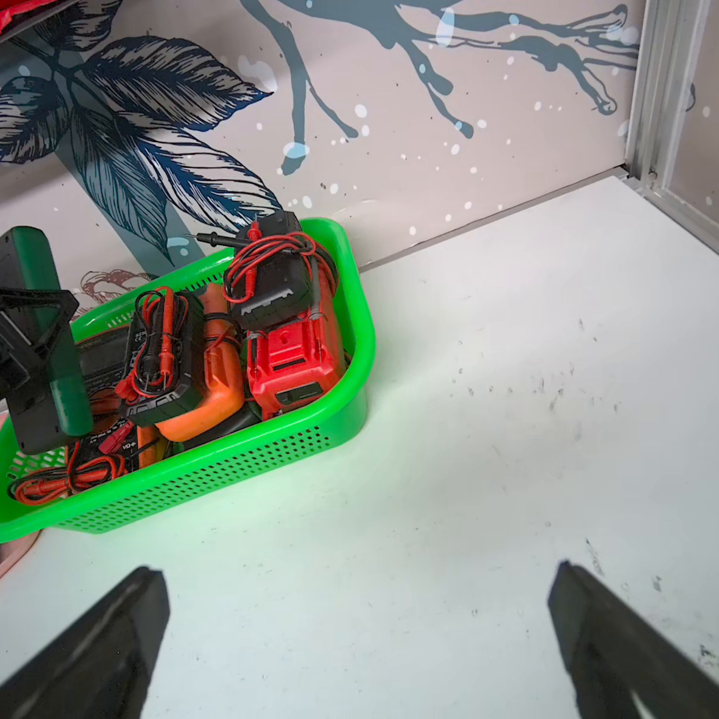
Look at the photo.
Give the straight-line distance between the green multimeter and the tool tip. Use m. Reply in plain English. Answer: The straight-line distance between the gripper tips and the green multimeter is 0.314 m.
